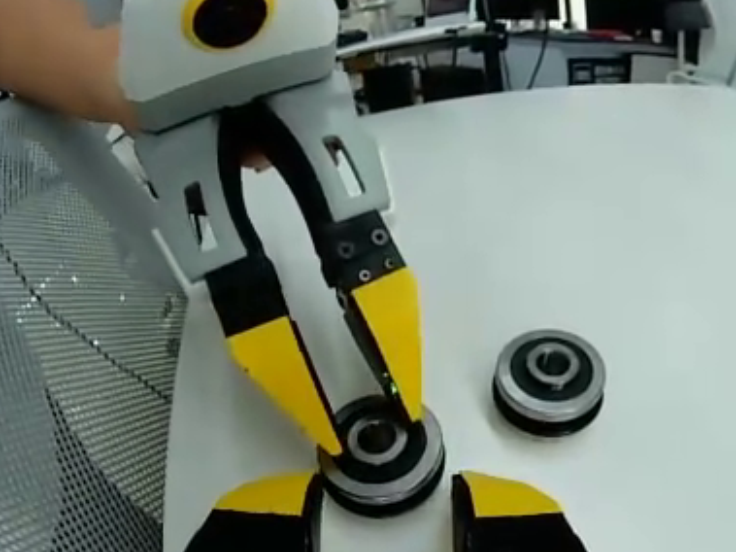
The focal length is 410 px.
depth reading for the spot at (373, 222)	13.2 cm.
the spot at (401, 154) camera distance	38.4 cm.
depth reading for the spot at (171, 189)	12.3 cm.
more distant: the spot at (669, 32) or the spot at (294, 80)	The spot at (669, 32).
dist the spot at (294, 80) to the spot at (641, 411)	17.7 cm.
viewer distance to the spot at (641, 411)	12.8 cm.
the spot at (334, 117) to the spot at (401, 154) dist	25.9 cm.
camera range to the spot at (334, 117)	13.6 cm.
